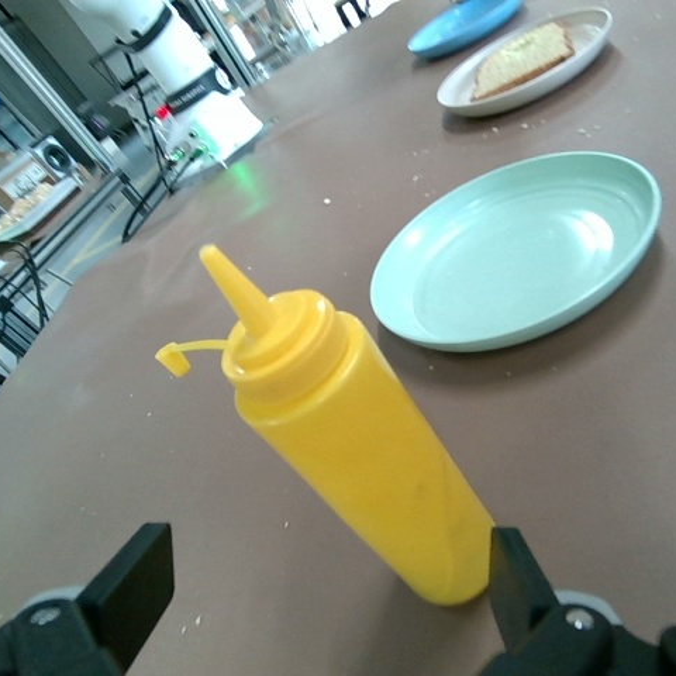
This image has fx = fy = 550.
### Lateral shift needed to align the end effector with the mint-green plate seen at (526, 247) in inches?
4.8 in to the right.

### Need to align with the yellow squeeze bottle seen at (341, 423): what's my horizontal and vertical correction in inches?
0.1 in to the right; 1.4 in up.

### Please estimate how far the mint-green plate seen at (526, 247) lies ahead of the gripper tips along its pointing axis. Measure in inches.
9.2 in.

